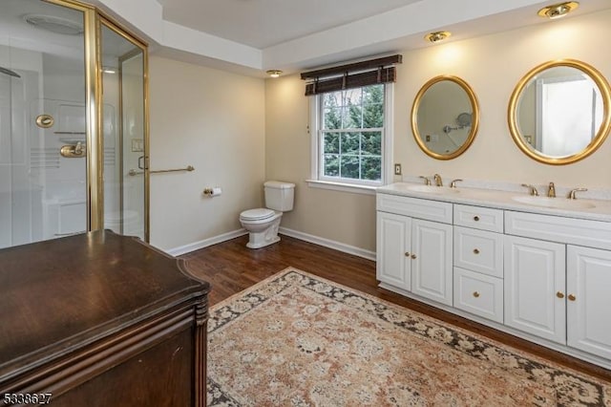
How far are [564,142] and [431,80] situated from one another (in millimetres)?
1194

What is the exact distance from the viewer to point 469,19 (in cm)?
250

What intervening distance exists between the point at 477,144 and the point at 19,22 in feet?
11.5

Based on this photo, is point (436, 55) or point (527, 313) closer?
point (527, 313)

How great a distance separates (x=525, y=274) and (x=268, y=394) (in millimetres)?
1748

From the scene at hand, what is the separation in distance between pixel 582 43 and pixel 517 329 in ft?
6.65

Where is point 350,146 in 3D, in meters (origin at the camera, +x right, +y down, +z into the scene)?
(0.52, -0.66, 3.93)

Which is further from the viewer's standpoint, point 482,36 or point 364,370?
point 482,36

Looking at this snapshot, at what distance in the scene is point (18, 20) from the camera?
7.32 feet

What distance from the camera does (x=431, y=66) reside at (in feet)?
10.3

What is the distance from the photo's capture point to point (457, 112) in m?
3.00

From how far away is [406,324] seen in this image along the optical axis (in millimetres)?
2400

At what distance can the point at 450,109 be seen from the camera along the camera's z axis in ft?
9.98

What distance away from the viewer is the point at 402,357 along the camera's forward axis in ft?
6.64

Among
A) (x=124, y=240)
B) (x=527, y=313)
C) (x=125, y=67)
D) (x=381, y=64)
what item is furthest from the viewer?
(x=381, y=64)

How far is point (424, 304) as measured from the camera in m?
2.72

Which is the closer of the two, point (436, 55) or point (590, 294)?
point (590, 294)

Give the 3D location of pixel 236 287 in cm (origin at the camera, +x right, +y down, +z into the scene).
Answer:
(-61, 74, 302)

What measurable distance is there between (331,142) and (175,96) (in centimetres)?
183

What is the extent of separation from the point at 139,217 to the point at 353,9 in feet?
8.67

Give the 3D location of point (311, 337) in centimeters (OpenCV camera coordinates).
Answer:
(4, 88, 224)

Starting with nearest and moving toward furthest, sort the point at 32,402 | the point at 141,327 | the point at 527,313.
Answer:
the point at 32,402 → the point at 141,327 → the point at 527,313

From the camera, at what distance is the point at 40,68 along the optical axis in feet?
8.08
